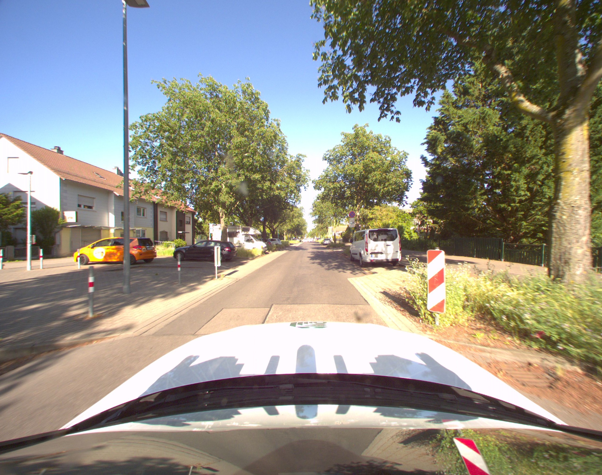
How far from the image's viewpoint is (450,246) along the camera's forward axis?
51.4ft

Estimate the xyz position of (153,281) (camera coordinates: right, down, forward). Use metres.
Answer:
(-5.41, 1.62, 8.05)

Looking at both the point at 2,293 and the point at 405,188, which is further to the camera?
the point at 405,188

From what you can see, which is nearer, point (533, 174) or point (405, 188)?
point (533, 174)

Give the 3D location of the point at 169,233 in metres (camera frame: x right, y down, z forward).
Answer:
(-21.02, -0.39, 34.97)

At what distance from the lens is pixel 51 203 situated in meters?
18.9

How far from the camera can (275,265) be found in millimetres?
12649

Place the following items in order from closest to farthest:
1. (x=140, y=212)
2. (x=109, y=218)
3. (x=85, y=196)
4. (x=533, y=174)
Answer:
(x=533, y=174) < (x=85, y=196) < (x=109, y=218) < (x=140, y=212)

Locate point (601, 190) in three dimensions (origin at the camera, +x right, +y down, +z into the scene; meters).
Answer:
(11.29, -1.73, 8.58)

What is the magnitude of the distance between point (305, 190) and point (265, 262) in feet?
23.7

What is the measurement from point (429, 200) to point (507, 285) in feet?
39.5

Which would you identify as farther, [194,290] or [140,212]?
[140,212]

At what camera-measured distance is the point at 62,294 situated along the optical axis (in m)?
6.27

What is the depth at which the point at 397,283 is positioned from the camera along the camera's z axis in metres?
7.11

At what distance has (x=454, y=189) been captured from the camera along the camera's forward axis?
11828 millimetres

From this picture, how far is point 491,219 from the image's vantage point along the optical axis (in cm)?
1359

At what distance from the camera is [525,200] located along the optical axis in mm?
10922

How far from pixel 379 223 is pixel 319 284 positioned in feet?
85.6

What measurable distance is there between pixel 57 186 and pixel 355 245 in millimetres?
24838

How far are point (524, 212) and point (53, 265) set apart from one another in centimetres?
2526

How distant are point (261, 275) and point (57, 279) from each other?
299 inches

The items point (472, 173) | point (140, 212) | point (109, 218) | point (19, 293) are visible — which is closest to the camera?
point (19, 293)

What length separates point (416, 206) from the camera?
3201 cm
